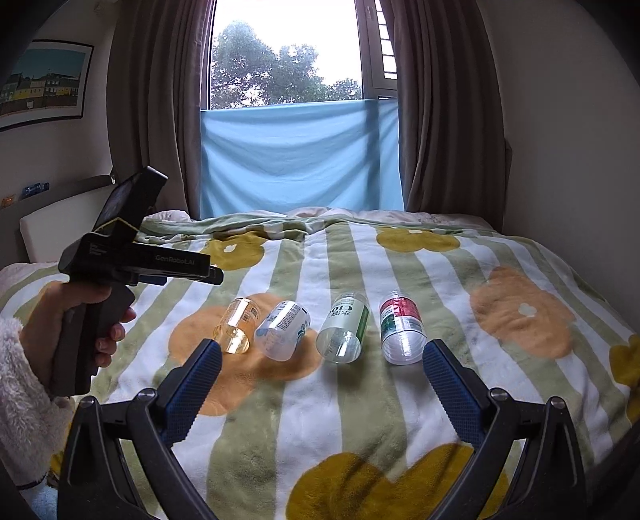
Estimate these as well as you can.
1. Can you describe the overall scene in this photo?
A bedroom is seen from the foot of a bed, with a gripper's two jaws in the foreground and a hand holding a black device on the left. Several clear containers lie in a row on the patterned bedding. Behind the bed is a window with dark curtains, and a framed picture hangs on the left wall.
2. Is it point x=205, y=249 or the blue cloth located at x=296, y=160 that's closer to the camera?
Point x=205, y=249.
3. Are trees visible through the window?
Yes, trees can be seen outside through the window.
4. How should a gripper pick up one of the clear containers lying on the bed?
Close the jaws gently around its sides so the thin-looking walls aren't crushed.
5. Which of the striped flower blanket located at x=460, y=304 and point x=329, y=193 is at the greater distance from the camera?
Point x=329, y=193.
